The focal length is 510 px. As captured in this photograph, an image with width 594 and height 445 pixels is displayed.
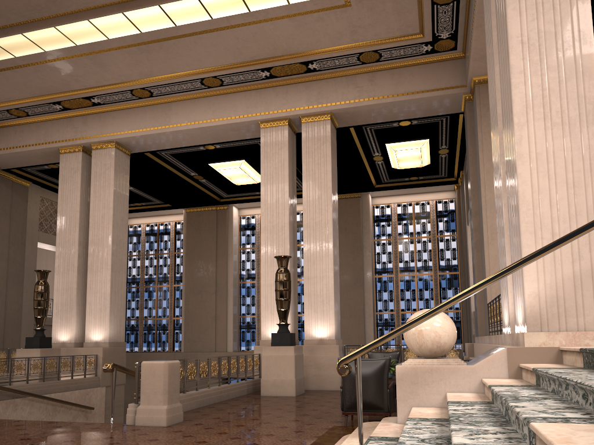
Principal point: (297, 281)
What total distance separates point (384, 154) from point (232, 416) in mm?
10311

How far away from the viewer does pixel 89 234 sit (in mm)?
13376

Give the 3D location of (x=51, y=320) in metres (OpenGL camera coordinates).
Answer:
(-8.50, -1.36, -17.72)

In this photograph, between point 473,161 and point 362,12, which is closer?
point 362,12

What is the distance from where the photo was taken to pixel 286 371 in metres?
9.89

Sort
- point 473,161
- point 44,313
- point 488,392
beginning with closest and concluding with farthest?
point 488,392
point 473,161
point 44,313

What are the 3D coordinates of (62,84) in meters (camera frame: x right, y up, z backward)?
(-5.67, 4.78, -12.39)

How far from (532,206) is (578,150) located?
606 millimetres

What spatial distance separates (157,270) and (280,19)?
1318cm

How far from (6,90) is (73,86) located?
67.9 inches

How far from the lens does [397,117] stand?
12.2m

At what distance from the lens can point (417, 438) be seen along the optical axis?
3.05 m

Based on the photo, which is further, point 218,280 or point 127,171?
point 218,280

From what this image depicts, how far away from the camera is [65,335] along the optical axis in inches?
521

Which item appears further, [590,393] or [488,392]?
[488,392]

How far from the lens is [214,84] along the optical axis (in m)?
12.3

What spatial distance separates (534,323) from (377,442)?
179 cm

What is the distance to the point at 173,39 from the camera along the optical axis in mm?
10619

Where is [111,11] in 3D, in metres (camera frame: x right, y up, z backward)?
(-3.53, 5.14, -9.74)

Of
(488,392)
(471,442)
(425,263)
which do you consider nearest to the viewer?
(471,442)

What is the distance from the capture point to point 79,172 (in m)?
13.7

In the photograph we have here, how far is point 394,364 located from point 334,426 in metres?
2.23

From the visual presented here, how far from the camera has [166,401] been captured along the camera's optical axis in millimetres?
6499
